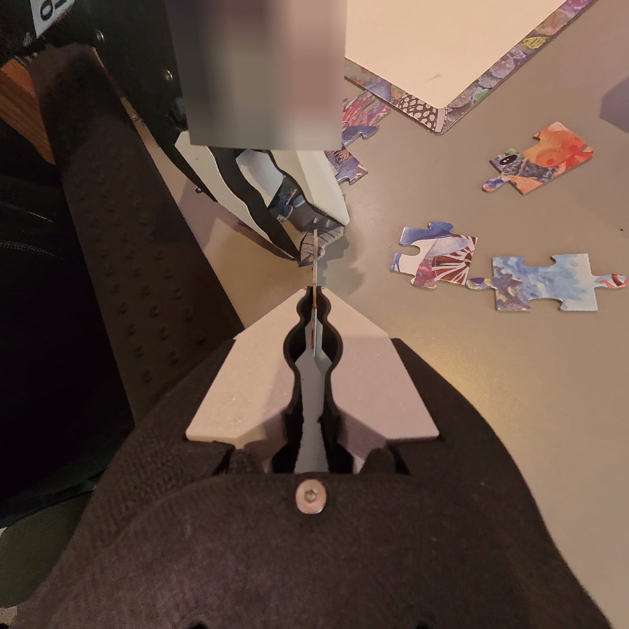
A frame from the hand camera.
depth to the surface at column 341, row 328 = 4.0 inches.
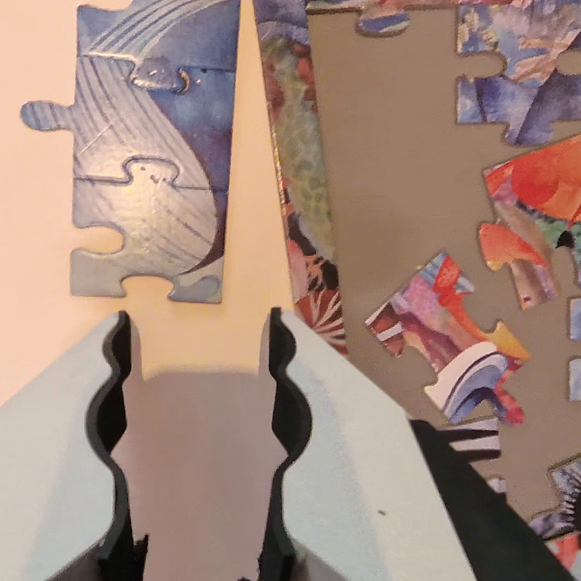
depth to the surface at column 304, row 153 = 6.5 inches.
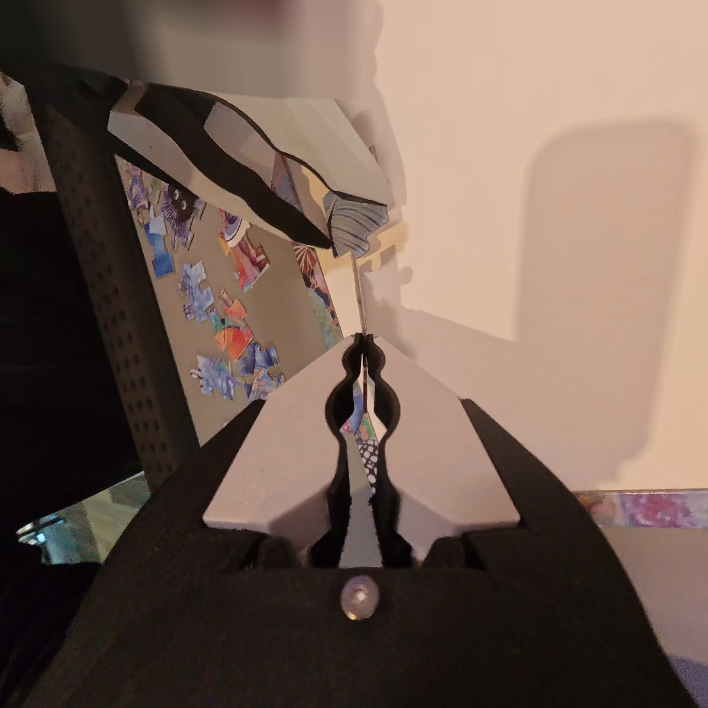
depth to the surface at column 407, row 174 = 6.3 inches.
